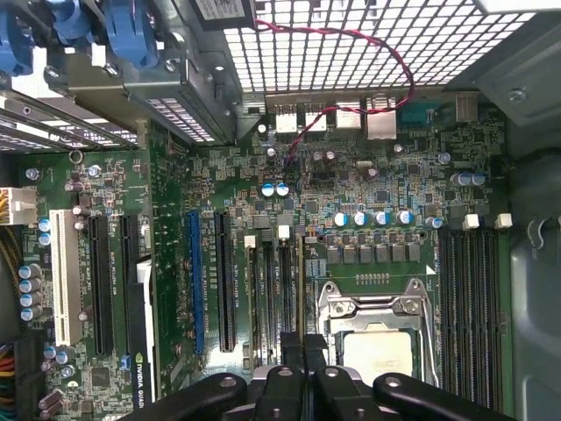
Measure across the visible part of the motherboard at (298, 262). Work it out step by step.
Physical span ≈ 30.7 cm
Endpoints: (40, 270), (506, 256)
Apparent span = sqrt((506 - 40)^2 + (270 - 256)^2) = 466 px
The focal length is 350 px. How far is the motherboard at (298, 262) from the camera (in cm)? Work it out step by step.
Depth = focal length * physical span / apparent span = 350 * 30.7 / 466 = 23.1 cm
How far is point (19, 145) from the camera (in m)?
0.201
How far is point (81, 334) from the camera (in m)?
0.225
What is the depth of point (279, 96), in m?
0.192
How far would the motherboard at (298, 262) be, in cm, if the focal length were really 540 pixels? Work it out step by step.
Depth = focal length * physical span / apparent span = 540 * 30.7 / 466 = 35.6 cm
